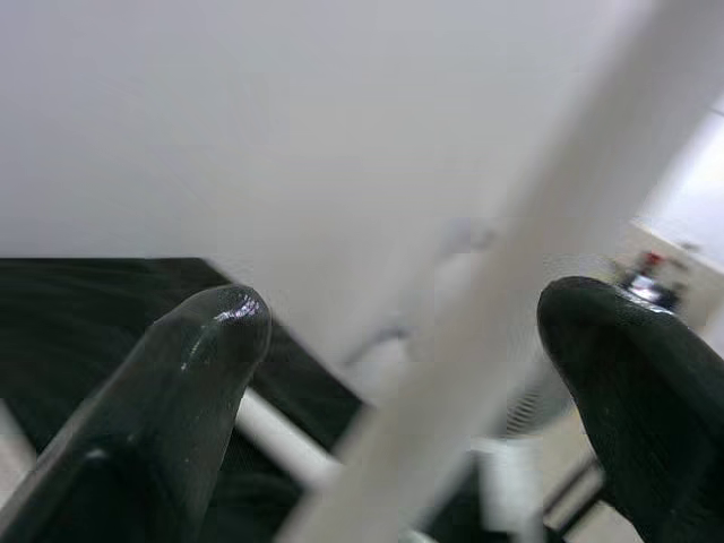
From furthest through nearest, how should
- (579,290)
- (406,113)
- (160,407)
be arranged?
(406,113) > (579,290) > (160,407)

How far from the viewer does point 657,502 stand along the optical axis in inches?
2.55

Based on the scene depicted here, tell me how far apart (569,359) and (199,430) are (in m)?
0.069

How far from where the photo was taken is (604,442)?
0.252ft

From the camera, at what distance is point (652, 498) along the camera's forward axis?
0.216 feet

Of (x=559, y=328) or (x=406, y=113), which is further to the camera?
(x=406, y=113)

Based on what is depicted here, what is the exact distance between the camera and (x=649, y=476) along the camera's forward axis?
0.066 metres

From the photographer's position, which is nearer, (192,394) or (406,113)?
(192,394)

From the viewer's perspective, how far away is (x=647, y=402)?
0.066 meters

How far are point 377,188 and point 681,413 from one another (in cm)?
80.3

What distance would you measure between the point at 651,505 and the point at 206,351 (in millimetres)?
70

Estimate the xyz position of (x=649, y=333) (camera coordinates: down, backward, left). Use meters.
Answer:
(0.010, -0.069, -0.043)

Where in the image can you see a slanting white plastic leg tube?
(509, 341)

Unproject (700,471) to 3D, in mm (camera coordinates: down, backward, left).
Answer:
(27, -59, -44)

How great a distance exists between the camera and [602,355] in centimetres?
7.8

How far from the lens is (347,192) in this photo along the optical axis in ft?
2.680

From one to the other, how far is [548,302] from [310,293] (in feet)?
2.566

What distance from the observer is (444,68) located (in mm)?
810
